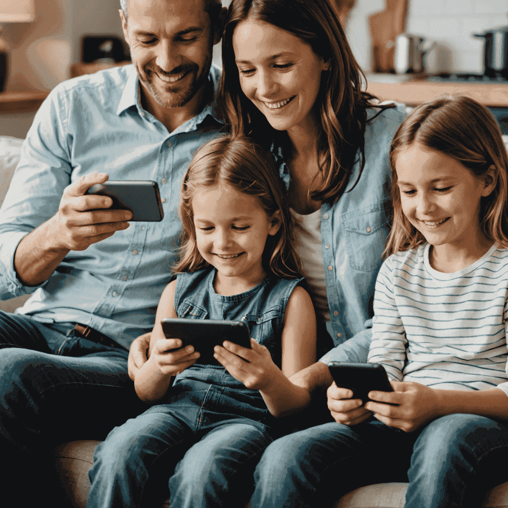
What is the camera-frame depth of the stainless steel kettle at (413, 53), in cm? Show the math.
Edges: (406, 33), (406, 73)
Physical size across the line of sight ~ 20.0 cm
Apparent size = 73 - 33 = 40 px
Focal length ~ 770 px
Depth = focal length * physical size / apparent size = 770 * 20.0 / 40 = 385.0 cm
